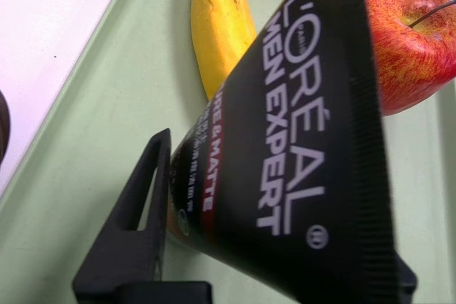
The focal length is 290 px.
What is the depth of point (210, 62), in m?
0.17
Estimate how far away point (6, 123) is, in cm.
6.9
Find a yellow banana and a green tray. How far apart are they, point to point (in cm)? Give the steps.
Yellow banana: at (221, 19), depth: about 16.9 cm
Green tray: at (132, 93), depth: about 18.2 cm
Gap across the image: about 6.8 cm
Depth gap = 18.2 - 16.9 = 1.3 cm
Distance = sqrt(gap across the image^2 + depth gap^2) = sqrt(6.8^2 + 1.3^2) = 6.9 cm
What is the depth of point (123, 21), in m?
0.20
